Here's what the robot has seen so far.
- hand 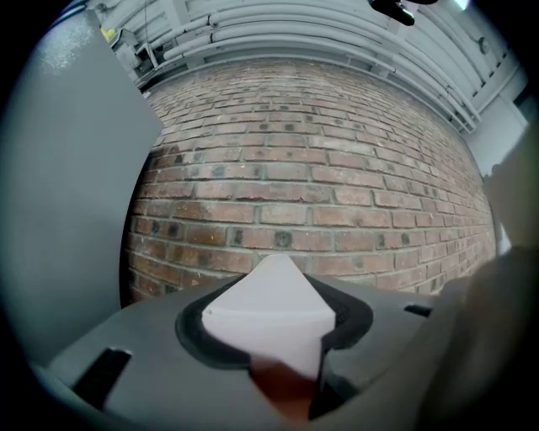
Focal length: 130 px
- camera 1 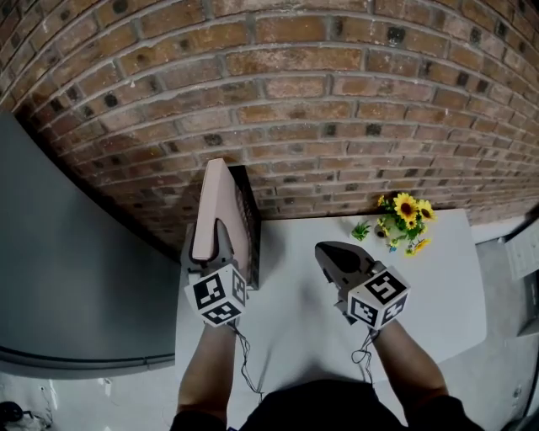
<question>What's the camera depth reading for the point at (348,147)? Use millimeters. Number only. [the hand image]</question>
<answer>341</answer>
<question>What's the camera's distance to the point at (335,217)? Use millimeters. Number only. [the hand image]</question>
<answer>287</answer>
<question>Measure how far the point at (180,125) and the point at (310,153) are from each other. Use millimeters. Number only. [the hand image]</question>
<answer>546</answer>
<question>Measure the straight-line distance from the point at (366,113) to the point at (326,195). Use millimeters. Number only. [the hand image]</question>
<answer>492</answer>
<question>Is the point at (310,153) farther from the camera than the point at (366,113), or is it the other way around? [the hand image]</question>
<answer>point at (366,113)</answer>
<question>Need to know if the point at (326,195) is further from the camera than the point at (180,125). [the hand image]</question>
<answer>No.</answer>
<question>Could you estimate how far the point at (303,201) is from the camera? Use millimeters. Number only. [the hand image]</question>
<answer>300</answer>
